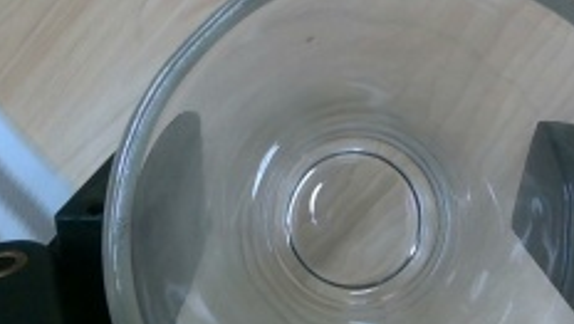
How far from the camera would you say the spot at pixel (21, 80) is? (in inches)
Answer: 9.6 inches
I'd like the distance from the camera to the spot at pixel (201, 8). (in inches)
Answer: 9.3 inches
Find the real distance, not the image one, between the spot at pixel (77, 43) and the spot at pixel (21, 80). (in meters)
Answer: 0.031 meters
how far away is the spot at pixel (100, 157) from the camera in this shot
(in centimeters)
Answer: 23.6 centimeters
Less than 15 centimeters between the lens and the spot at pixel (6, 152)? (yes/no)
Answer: No
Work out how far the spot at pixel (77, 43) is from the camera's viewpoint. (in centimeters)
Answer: 24.3 centimeters
